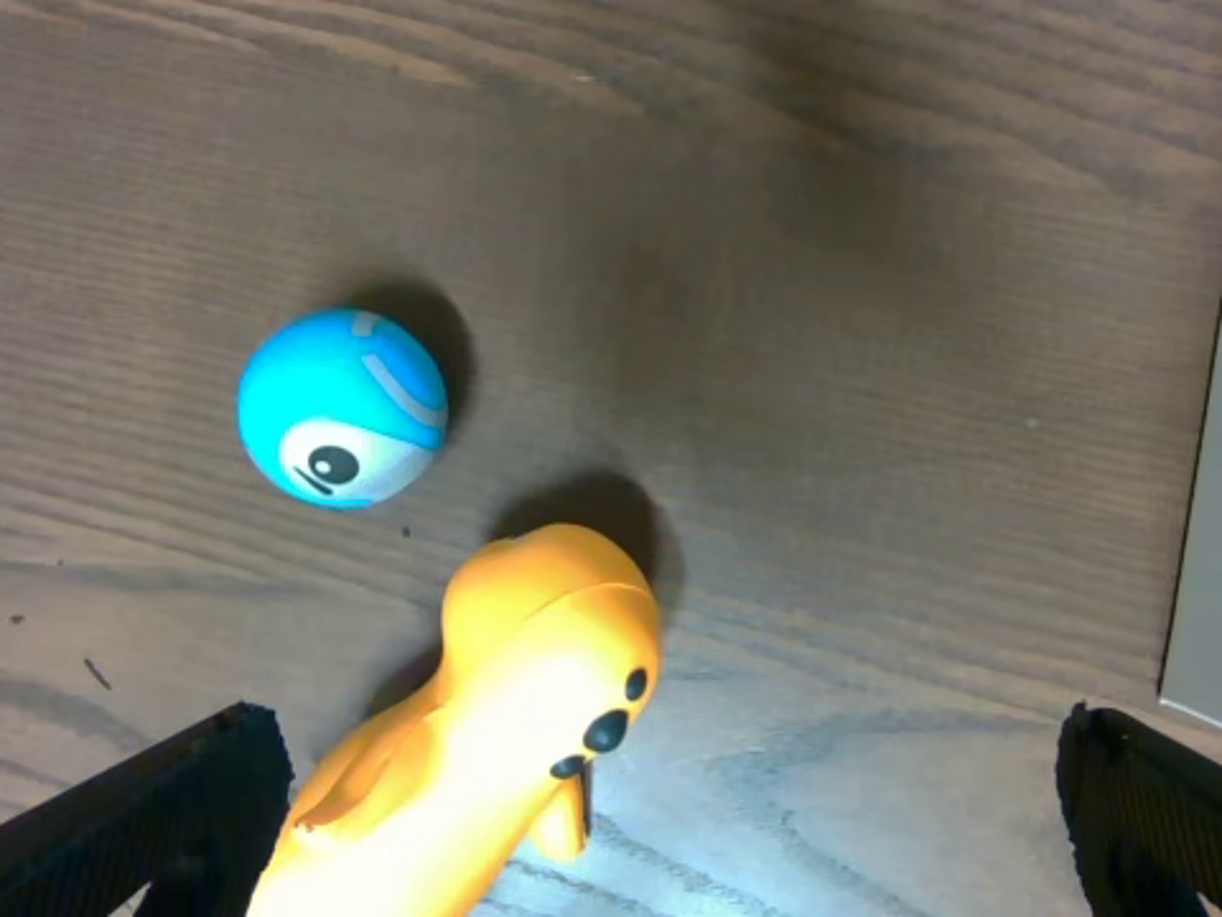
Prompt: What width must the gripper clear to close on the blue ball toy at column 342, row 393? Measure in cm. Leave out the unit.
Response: 5.7

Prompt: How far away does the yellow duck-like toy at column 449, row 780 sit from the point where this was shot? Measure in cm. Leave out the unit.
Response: 21.2

